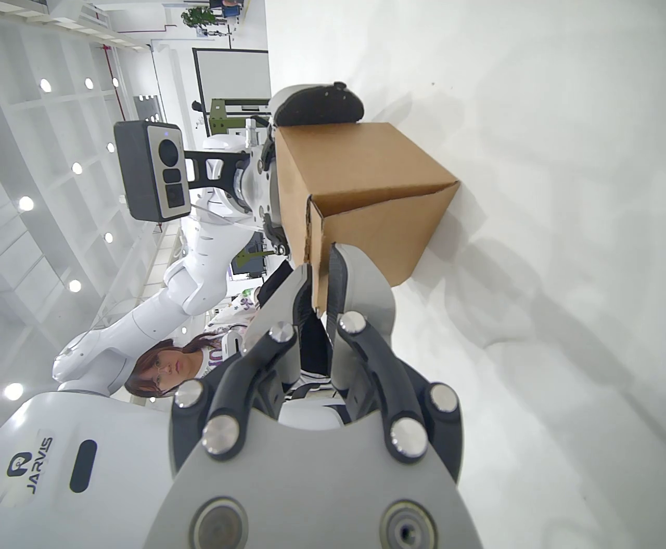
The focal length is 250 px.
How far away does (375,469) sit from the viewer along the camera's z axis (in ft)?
0.17

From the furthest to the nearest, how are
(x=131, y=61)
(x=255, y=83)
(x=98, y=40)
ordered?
(x=131, y=61) → (x=98, y=40) → (x=255, y=83)

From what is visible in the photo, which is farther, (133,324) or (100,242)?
(100,242)

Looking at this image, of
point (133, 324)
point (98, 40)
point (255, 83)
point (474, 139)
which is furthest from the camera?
point (98, 40)

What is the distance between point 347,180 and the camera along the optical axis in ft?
0.38

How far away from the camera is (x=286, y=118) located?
148 millimetres

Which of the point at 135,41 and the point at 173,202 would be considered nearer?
the point at 173,202

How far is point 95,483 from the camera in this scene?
287 mm

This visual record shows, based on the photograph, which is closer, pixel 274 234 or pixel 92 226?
pixel 274 234

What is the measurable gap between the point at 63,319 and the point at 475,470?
18.738 ft

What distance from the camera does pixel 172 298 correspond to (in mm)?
496

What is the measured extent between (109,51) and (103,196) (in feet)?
10.26

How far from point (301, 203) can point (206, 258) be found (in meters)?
0.36

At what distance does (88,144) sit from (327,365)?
20.762 ft

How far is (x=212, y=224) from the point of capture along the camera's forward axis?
36.1cm

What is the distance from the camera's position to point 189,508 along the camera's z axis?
43 millimetres

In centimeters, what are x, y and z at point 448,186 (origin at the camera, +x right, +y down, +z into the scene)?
(5.9, -3.6, 12.3)

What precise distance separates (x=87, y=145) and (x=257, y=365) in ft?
21.80

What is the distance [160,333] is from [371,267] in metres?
0.58

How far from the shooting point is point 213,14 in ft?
12.42

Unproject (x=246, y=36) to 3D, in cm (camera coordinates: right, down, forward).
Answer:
(-132.9, -351.6, 376.5)

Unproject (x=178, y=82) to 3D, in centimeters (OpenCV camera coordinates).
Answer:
(-319.1, -369.1, 500.5)

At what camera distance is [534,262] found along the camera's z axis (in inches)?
3.82
